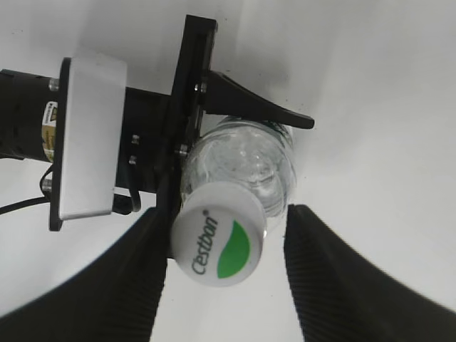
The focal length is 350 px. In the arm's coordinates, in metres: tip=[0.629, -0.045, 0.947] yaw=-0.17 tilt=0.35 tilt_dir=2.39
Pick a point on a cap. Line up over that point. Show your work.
Cap: at (217, 243)
Spot straight below the gripper: (226, 231)
Error right in the picture: about 0.002 m
Error up in the picture: about 0.004 m
Picture right, in the arm's axes = (cos(yaw), sin(yaw)) = (cos(-0.17), sin(-0.17)) = (0.986, -0.169)
Picture up, in the arm's axes = (-sin(yaw), cos(yaw)) = (0.169, 0.986)
Move = error right * picture right + error up * picture up = 0.002 * (0.986, -0.169) + 0.004 * (0.169, 0.986) = (0.003, 0.004) m
Target = tip + move = (0.629, -0.045) + (0.003, 0.004) = (0.632, -0.041) m
Distance to move = sqrt(0.003^2 + 0.004^2) = 0.005 m
Lined up before the move (within 0.02 m)? 0.005 < 0.02, so yes
